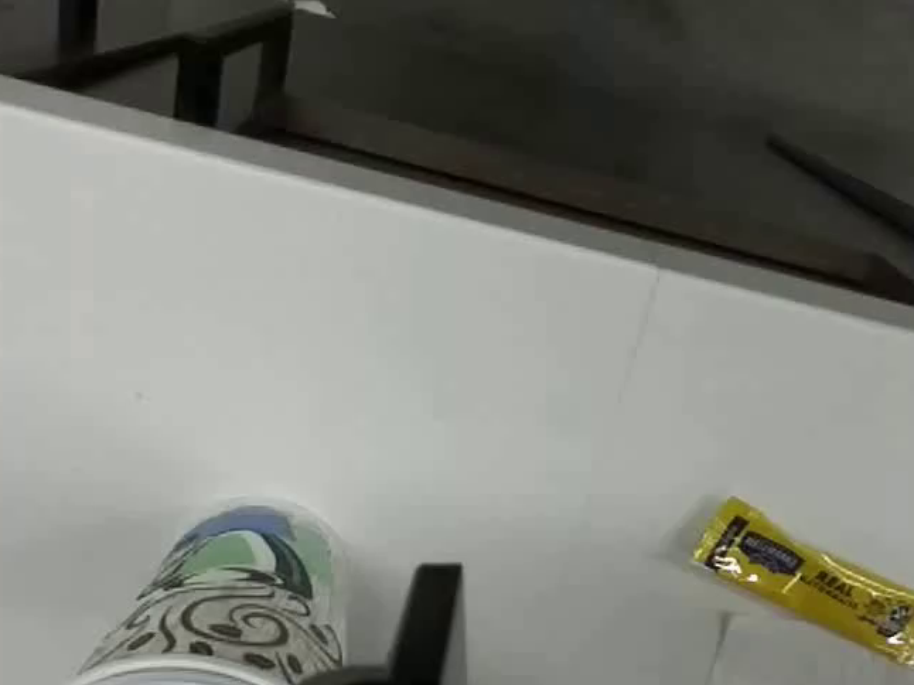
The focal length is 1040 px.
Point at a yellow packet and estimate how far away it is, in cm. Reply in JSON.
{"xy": [822, 583], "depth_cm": 38.7}
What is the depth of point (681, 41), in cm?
121.7
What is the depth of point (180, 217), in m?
0.319
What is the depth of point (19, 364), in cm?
33.7
